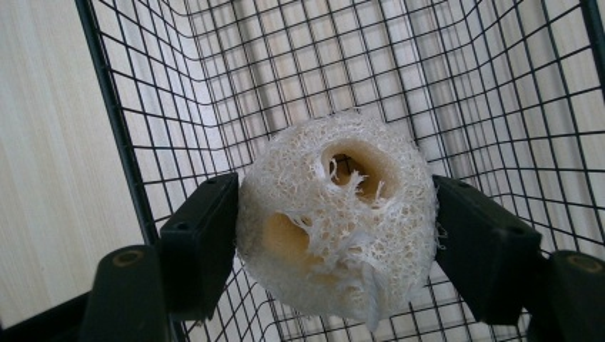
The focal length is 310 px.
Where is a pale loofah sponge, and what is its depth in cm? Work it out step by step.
Position in the image: (337, 244)
Opposite edges: (315, 314), (362, 115)
Span in pixels = √((362 - 315)² + (314 - 115)²) = 204 px
Actual span ≈ 5.7 cm
Depth = focal length × actual span / span in pixels = 310 × 5.7 / 204 = 8.7 cm
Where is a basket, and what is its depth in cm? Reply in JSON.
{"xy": [475, 73], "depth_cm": 16.1}
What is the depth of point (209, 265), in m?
0.073
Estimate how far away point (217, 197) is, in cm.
8.2
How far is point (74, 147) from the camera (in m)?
0.189
